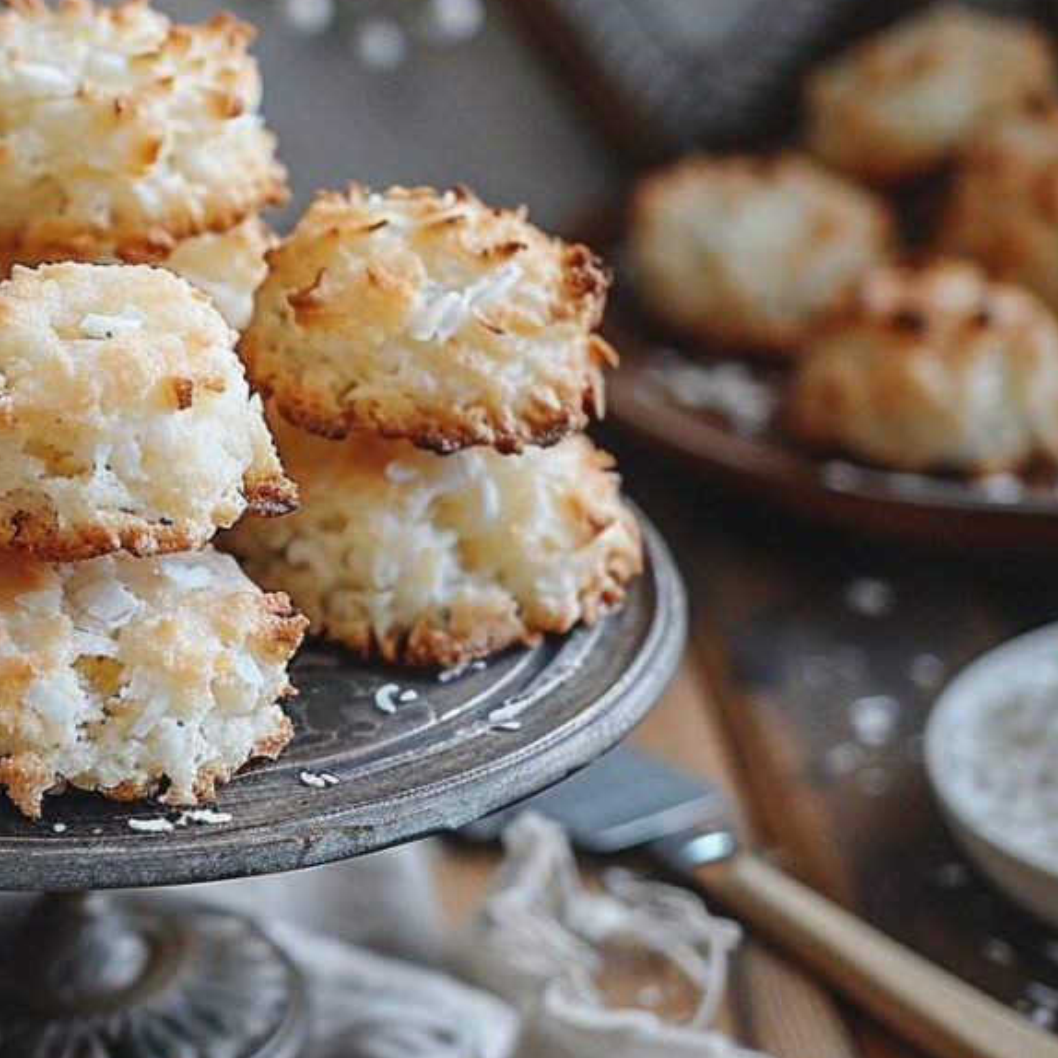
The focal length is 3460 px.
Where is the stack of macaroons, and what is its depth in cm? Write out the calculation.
Position in the image: (72, 550)
Edges: (41, 810), (94, 266)
Size in the image = sqrt((94 - 41)^2 + (810 - 266)^2) = 547 px
Actual size: about 7.5 cm
Depth = focal length * actual size / size in the image = 3460 * 7.5 / 547 = 47.4 cm
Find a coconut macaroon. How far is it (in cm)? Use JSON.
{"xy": [67, 677], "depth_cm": 47.4}
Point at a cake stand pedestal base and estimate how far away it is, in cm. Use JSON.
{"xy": [67, 1016], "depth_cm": 57.2}
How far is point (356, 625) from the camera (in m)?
0.51
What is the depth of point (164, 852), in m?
0.46
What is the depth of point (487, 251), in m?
0.50
